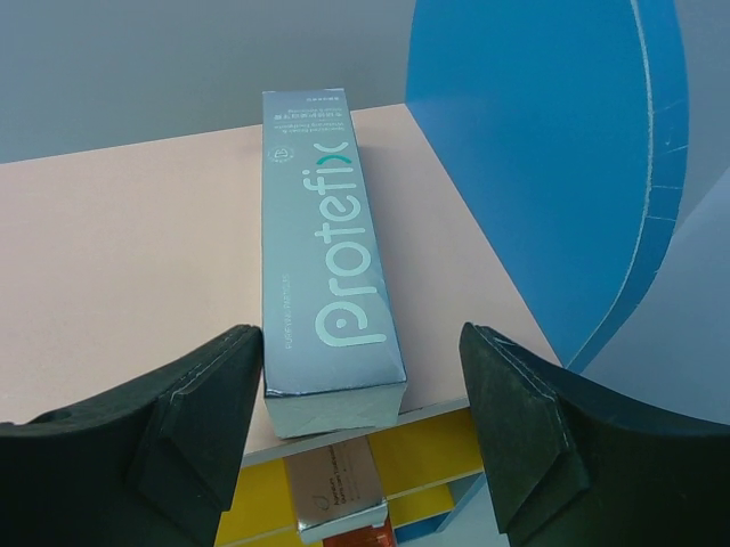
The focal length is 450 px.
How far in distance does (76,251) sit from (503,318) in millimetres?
200

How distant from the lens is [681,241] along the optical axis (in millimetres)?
376

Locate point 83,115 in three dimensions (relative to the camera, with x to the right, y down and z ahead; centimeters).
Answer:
(-25.3, -14.2, 40.2)

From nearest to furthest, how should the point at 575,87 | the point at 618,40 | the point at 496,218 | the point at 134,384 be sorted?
the point at 134,384
the point at 618,40
the point at 575,87
the point at 496,218

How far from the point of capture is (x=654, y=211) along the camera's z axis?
4.75 inches

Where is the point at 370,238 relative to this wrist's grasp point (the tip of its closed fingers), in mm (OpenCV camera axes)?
(6, -31, 17)

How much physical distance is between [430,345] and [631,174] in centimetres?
9.6

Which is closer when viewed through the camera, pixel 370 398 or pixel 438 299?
pixel 370 398

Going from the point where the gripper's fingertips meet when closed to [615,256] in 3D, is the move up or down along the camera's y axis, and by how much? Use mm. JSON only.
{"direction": "up", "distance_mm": 23}

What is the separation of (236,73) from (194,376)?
318 mm

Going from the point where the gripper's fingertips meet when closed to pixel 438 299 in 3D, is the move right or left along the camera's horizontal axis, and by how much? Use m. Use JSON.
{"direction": "right", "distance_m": 0.036}

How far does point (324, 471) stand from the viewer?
0.238 metres

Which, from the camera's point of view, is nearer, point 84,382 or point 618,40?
point 618,40

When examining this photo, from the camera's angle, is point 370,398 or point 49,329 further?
point 49,329

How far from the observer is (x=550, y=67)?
0.145 m

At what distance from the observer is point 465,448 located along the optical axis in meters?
0.285

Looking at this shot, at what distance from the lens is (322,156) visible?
0.195 m

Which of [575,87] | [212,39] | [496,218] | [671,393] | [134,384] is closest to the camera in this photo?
[134,384]

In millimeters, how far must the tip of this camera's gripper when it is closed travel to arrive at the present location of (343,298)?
11

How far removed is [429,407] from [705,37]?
11.61 inches

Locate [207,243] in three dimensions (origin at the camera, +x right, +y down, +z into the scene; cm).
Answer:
(-7.5, -1.4, 21.7)

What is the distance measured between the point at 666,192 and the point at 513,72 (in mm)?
76

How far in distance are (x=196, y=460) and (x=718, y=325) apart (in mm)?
370

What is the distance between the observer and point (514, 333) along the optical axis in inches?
7.40

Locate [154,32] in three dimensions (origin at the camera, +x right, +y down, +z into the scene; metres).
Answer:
(-0.156, -0.180, 0.333)

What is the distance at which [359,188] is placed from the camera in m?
0.182

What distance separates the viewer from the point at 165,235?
21.9cm
